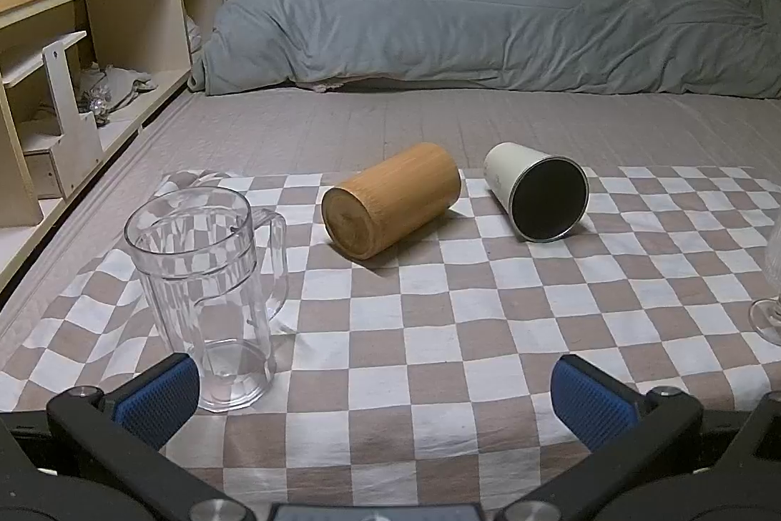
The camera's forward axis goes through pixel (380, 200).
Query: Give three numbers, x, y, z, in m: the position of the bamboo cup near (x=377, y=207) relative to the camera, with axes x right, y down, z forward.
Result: (0.002, -0.022, 0.443)
